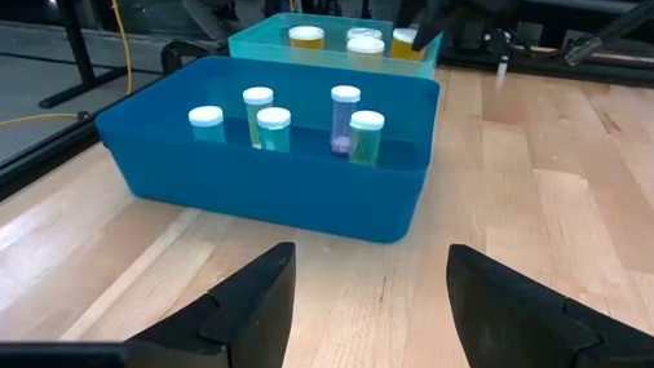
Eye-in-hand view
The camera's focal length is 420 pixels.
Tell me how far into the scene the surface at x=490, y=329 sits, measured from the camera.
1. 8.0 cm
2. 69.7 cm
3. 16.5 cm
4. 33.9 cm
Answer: 1. 8.0 cm
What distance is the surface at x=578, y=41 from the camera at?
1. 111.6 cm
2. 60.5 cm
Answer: 2. 60.5 cm
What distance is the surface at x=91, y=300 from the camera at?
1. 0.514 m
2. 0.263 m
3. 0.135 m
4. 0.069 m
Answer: 2. 0.263 m
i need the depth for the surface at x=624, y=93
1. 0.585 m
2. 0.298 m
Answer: 1. 0.585 m
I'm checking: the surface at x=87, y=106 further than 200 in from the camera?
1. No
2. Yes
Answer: 1. No
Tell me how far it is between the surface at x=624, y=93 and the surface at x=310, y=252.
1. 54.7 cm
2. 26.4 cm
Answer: 1. 54.7 cm
